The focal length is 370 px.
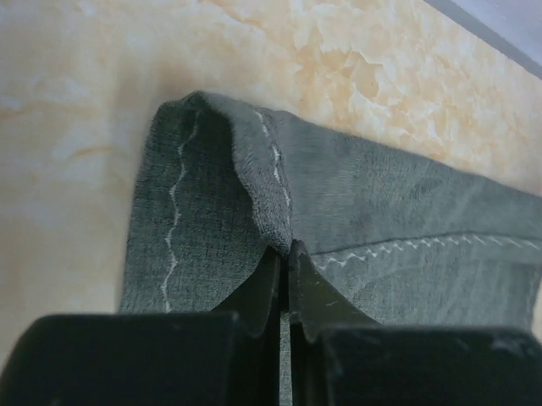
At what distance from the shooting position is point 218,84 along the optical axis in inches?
7.51

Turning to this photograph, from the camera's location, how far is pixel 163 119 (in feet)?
0.564

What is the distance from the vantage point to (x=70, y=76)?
15.3 cm

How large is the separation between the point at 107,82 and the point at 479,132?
0.339 m

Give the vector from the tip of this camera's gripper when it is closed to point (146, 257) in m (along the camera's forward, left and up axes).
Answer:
(0.023, 0.064, -0.006)

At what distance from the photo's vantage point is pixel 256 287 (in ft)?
0.315

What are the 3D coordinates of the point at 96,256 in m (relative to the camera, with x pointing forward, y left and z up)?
(0.160, 0.075, -0.023)

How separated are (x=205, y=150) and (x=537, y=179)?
0.453 metres

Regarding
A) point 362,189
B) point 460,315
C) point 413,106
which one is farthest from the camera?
point 460,315

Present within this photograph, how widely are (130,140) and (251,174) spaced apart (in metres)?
0.060

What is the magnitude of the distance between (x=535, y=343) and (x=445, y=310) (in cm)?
33.4

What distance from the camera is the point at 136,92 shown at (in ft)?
0.551

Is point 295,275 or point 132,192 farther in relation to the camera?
point 132,192

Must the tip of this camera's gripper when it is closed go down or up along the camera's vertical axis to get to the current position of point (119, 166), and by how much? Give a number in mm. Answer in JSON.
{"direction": "up", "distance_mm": 36}

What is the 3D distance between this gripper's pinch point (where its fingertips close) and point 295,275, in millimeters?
44

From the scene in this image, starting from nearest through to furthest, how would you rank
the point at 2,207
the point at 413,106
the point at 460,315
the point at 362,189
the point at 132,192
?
the point at 2,207
the point at 132,192
the point at 362,189
the point at 413,106
the point at 460,315

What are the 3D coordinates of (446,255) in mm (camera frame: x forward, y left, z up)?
(319, -157, -47)

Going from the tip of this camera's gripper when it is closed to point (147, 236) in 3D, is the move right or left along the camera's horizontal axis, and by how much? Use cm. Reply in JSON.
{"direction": "left", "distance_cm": 6.4}

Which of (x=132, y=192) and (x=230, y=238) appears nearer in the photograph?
(x=132, y=192)

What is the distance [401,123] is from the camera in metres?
0.280

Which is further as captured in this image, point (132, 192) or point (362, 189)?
point (362, 189)

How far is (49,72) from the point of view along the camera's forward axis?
5.85 inches

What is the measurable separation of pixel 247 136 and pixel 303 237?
0.086 metres

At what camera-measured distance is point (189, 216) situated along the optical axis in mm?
181

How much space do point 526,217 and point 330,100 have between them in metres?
0.279

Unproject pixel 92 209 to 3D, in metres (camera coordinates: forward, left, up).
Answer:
(0.159, 0.076, -0.003)

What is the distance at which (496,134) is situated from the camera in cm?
37.4
